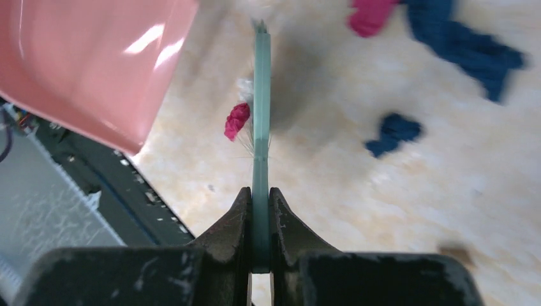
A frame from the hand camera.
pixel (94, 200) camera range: 42.8cm.
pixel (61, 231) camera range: 48.1cm.
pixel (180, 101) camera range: 33.0cm.
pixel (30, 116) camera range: 42.4cm.
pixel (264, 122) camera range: 16.4cm.
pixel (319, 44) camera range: 25.9cm.
